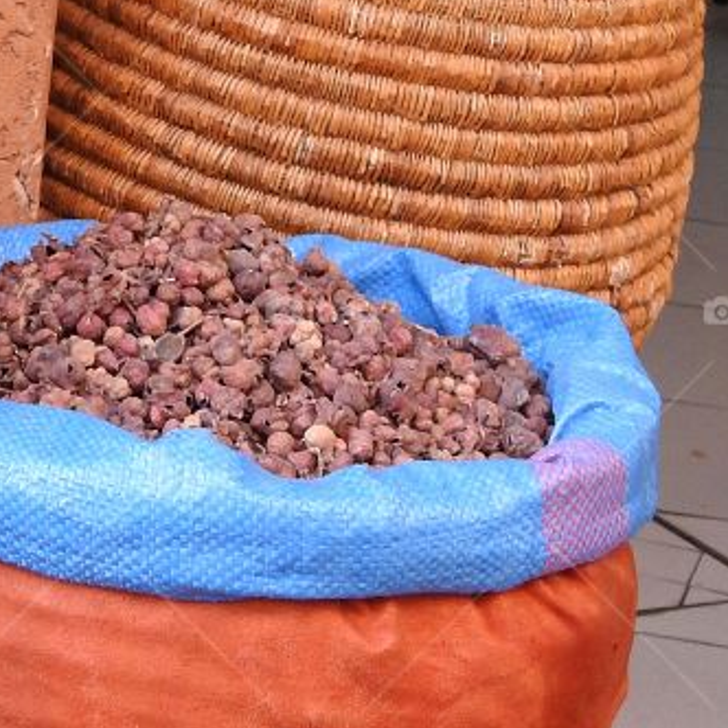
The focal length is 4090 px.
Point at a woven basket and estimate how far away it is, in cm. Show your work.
Location: (378, 95)
Opposite edges: (62, 33), (691, 156)
Span in pixels = √((691 − 62)² + (156 − 33)²) = 641 px
True span ≈ 37.7 cm
Depth = focal length × true span / span in pixels = 4090 × 37.7 / 641 = 240.6 cm
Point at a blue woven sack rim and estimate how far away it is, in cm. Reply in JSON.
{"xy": [191, 474], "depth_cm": 192.7}
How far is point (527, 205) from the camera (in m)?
2.412
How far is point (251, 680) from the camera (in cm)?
192.7
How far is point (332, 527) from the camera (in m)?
1.923
